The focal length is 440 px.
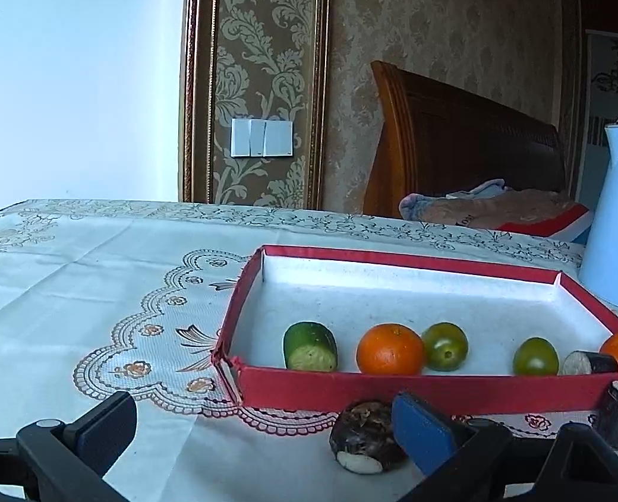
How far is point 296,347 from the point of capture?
25.6 centimetres

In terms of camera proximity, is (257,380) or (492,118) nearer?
(257,380)

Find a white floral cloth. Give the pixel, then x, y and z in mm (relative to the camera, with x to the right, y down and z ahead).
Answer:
[2, 311], at (-254, 46, 306)

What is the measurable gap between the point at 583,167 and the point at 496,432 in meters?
3.866

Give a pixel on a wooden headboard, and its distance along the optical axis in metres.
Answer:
(459, 145), 1.533 metres

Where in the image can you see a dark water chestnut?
[366,436]

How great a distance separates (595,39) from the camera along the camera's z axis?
9.326 ft

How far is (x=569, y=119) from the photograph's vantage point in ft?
8.688

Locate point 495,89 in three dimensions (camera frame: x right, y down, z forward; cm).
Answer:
(88.4, -76.7, 187.0)

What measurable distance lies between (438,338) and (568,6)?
3.257 m

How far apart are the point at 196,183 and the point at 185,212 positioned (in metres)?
0.316

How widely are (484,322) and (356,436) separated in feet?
0.709

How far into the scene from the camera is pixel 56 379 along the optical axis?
0.767ft

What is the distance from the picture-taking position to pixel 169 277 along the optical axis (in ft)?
1.333

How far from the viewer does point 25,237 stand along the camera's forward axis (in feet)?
1.628

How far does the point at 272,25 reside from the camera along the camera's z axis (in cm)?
98.1

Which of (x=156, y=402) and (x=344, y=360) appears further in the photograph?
(x=344, y=360)

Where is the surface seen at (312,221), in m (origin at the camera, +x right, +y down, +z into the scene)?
(0.005, -0.044, 0.659)

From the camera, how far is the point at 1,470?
7.3 centimetres

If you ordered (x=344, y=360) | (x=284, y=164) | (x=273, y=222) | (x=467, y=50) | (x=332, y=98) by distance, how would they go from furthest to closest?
(x=467, y=50), (x=332, y=98), (x=284, y=164), (x=273, y=222), (x=344, y=360)

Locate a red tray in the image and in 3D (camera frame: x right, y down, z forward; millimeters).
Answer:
(441,388), at (76, 75, 233)
